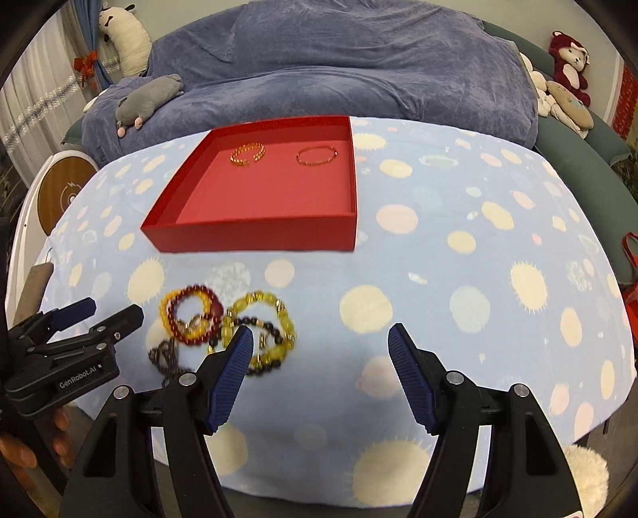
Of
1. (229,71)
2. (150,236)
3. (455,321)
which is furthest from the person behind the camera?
(229,71)

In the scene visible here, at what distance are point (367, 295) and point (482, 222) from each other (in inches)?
7.34

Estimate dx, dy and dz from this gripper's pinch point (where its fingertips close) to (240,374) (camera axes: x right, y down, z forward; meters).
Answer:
(-0.036, 0.009, -0.033)

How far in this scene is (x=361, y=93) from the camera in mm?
720

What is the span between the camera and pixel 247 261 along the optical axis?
24.9cm

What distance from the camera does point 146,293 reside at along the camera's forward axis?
9.27 inches

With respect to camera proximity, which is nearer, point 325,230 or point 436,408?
point 436,408

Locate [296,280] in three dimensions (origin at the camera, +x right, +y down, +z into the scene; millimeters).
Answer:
(-22, 12, 233)

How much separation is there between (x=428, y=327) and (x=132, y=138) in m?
1.327

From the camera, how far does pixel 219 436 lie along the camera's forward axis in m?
0.154

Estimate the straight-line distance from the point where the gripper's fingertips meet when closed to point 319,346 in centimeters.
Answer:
7.2

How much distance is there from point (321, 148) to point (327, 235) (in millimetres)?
211

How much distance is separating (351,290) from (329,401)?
0.326 feet

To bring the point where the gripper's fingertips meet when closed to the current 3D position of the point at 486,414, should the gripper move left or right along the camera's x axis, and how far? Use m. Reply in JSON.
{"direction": "right", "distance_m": 0.055}

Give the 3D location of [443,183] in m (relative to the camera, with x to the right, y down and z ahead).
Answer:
(0.173, -0.121, 0.304)

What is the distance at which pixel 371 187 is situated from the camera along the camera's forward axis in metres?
0.303

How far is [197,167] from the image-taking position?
1.094 feet

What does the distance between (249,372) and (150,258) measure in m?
0.206

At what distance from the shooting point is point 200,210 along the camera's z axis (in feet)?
0.993

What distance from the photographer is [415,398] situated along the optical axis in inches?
3.05

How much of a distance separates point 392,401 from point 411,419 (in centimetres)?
2.2

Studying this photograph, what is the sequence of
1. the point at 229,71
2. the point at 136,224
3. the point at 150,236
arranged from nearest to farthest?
the point at 150,236
the point at 136,224
the point at 229,71

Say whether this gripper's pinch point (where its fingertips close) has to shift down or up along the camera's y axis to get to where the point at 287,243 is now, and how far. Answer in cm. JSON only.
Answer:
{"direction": "up", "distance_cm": 6.1}

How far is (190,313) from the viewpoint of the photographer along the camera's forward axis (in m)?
0.220

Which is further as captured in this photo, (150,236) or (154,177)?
(154,177)

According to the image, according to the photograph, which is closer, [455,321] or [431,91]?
[455,321]

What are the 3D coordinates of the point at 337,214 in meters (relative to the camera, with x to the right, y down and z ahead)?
(0.014, -0.045, 0.205)
